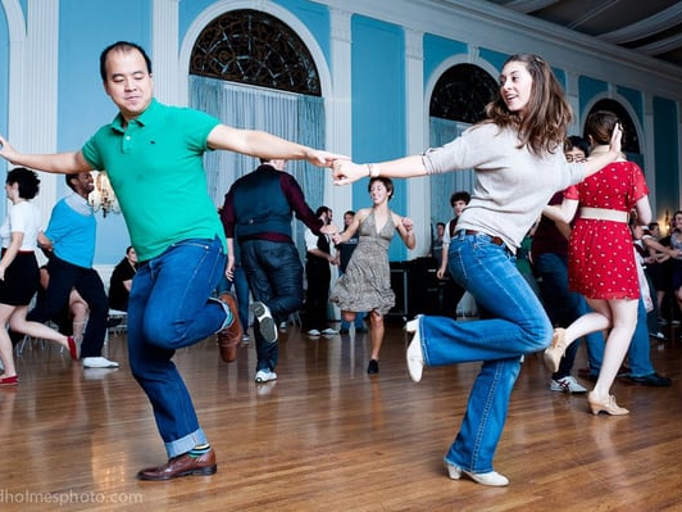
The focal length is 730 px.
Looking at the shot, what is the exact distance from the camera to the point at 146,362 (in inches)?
86.2

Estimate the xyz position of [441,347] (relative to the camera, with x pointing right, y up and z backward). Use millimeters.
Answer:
(298, -270, -2185)

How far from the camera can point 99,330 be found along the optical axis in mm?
5131

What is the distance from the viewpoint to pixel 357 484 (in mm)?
2154

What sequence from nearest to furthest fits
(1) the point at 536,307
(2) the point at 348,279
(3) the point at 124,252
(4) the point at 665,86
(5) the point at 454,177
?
(1) the point at 536,307, (2) the point at 348,279, (3) the point at 124,252, (5) the point at 454,177, (4) the point at 665,86

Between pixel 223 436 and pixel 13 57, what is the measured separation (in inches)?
254

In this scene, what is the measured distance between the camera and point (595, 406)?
131 inches

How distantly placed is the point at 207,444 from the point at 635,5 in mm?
12268

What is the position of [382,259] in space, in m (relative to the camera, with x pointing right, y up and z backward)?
(0.27, -0.03, -4.82)

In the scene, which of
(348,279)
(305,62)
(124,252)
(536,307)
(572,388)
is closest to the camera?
(536,307)

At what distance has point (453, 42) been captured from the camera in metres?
11.8

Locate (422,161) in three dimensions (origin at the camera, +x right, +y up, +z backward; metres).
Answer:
(0.24, 0.28, -2.18)

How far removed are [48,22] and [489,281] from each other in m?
7.32

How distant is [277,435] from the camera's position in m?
2.84

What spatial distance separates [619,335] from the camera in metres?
3.44

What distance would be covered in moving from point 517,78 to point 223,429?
5.77 feet

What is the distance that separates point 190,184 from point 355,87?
28.3ft

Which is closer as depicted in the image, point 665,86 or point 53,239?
point 53,239

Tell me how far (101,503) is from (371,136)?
30.0ft

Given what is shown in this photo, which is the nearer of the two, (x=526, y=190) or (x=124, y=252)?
(x=526, y=190)

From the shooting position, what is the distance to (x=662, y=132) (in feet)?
51.2

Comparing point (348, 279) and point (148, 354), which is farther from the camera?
point (348, 279)

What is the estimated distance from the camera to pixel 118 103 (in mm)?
2198
